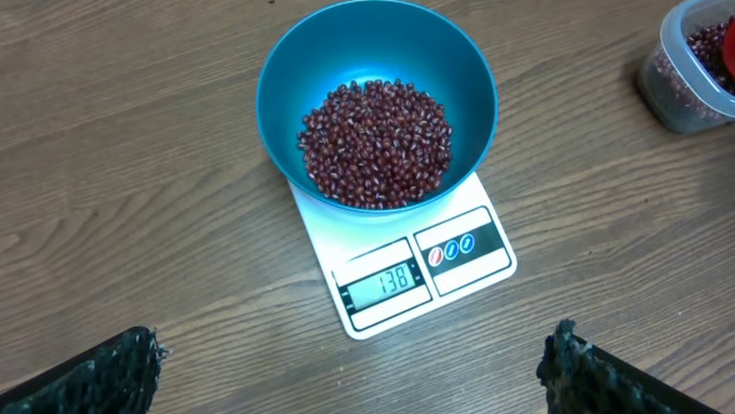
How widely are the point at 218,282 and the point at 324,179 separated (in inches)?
5.08

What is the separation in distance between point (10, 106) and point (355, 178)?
35.8 centimetres

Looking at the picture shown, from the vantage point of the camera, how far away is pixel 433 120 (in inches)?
13.15

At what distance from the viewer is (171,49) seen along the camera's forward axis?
41.0cm

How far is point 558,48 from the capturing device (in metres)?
0.42

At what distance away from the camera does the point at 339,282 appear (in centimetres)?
32.6

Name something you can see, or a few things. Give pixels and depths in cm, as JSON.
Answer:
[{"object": "scale", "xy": [326, 237], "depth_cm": 33.3}]

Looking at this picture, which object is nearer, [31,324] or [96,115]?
[31,324]

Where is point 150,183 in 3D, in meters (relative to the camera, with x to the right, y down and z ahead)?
(-0.199, -0.022, 0.366)

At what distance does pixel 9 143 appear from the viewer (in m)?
0.38

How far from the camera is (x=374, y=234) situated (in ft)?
1.10

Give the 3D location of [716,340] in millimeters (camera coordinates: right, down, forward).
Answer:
(289, 111, 341)

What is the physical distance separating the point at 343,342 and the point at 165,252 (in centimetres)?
17.2

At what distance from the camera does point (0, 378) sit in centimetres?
31.5

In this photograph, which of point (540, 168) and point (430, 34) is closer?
point (430, 34)

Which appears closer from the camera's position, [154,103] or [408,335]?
[408,335]

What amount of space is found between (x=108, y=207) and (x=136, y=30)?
7.61 inches

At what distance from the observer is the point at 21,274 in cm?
33.9
